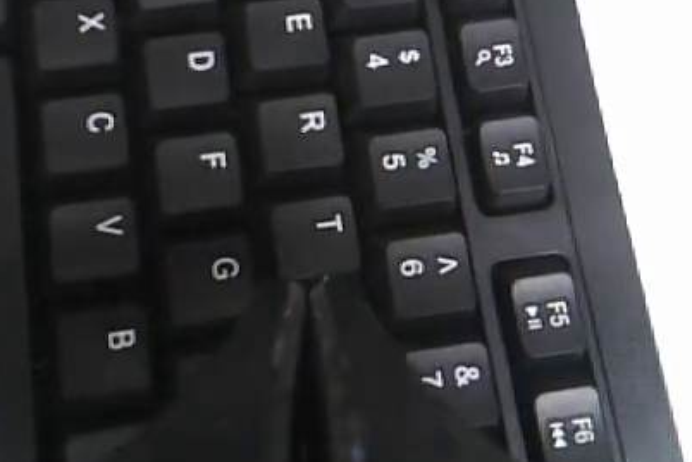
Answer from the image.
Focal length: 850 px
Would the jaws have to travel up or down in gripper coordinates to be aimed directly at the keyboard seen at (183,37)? It's up.
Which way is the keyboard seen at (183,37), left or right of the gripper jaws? Left.
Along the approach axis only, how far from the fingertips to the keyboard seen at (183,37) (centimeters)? Close to 5.1 centimeters.
